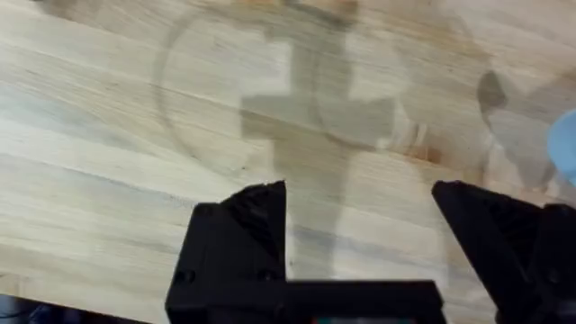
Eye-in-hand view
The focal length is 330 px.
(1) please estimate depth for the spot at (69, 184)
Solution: 44 cm
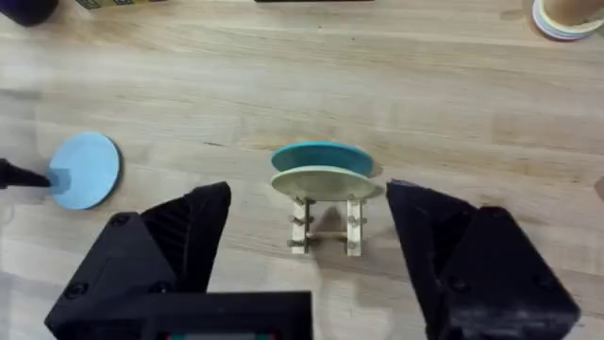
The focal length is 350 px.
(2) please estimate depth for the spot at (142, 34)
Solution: 55 cm
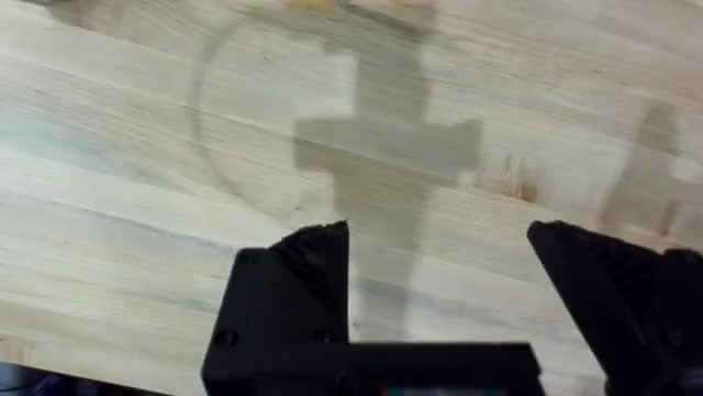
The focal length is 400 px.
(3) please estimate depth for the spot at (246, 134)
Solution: 42 cm
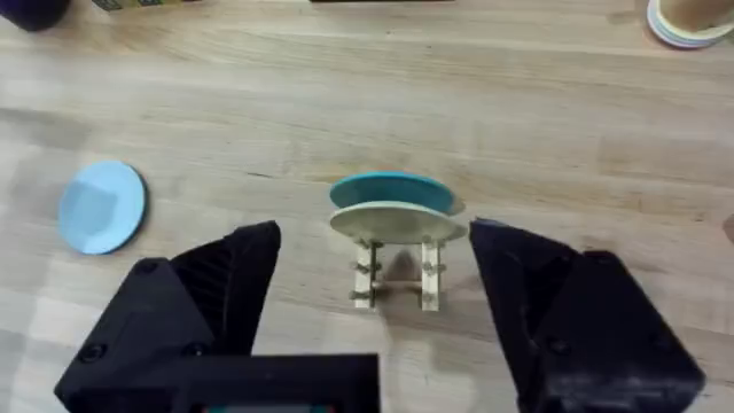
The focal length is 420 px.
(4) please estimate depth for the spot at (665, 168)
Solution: 41 cm
